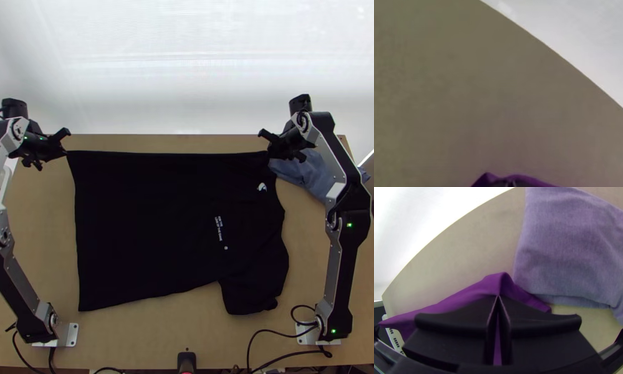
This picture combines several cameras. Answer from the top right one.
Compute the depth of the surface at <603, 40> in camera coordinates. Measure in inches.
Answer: Looks like 10.7 inches.
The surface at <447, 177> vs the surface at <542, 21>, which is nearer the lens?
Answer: Closer: the surface at <447, 177>
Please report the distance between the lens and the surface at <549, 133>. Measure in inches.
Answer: 10.0 inches from the camera.
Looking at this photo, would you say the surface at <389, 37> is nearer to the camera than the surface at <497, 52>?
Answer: Yes.
